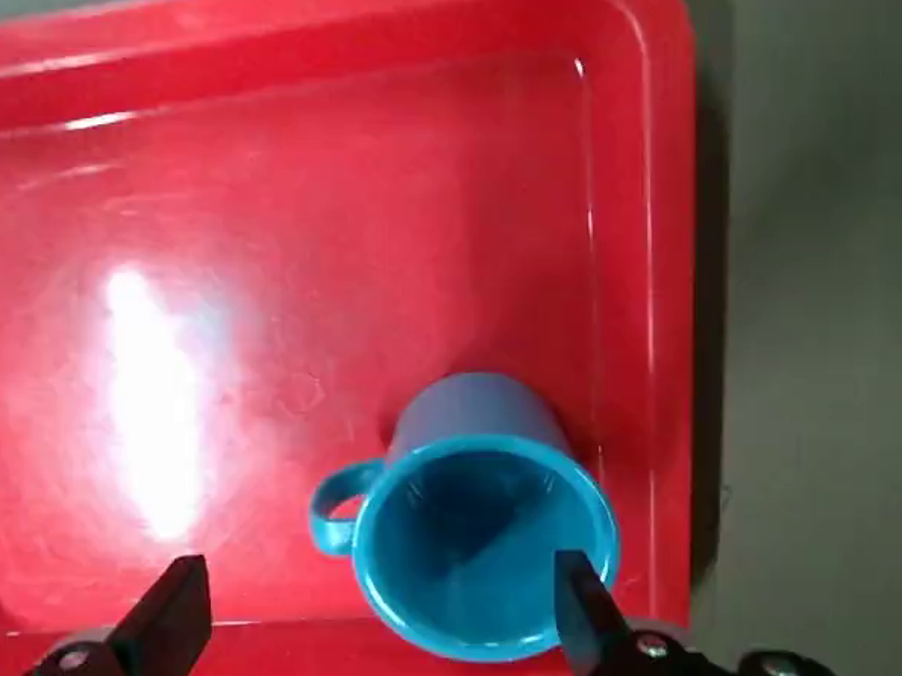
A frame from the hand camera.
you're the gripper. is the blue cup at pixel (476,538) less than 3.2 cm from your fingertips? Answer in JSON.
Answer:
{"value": false}
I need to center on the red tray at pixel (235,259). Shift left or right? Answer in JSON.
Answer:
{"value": "left"}
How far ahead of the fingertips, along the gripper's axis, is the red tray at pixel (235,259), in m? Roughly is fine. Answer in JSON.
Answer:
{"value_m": 0.07}
